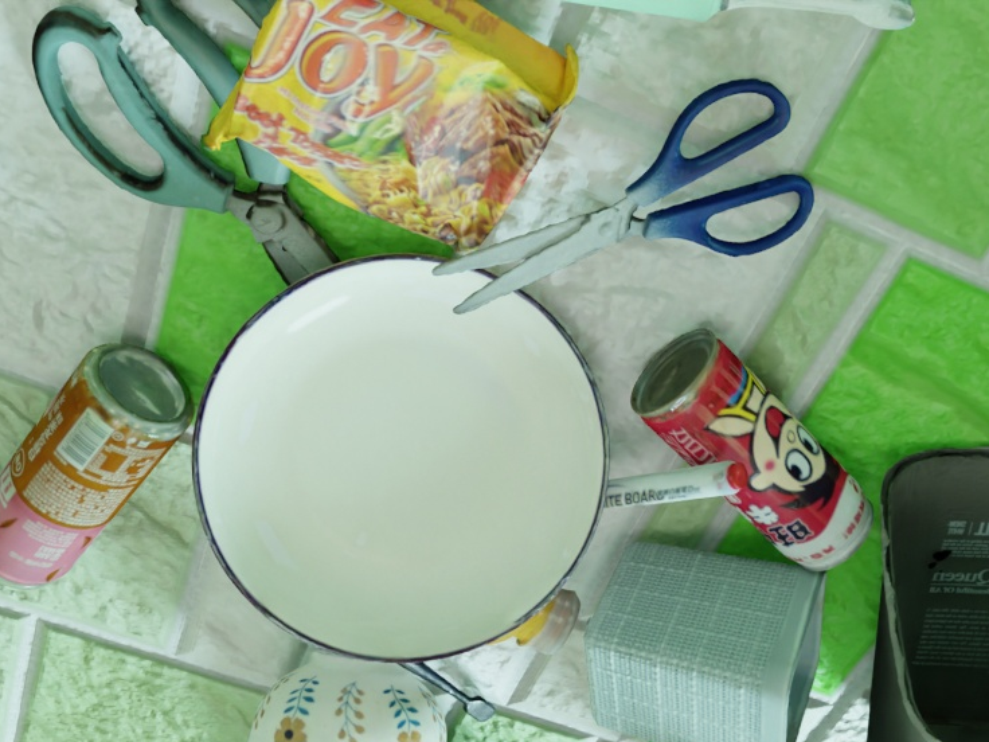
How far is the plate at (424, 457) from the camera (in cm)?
58.7
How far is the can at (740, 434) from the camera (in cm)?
61.0
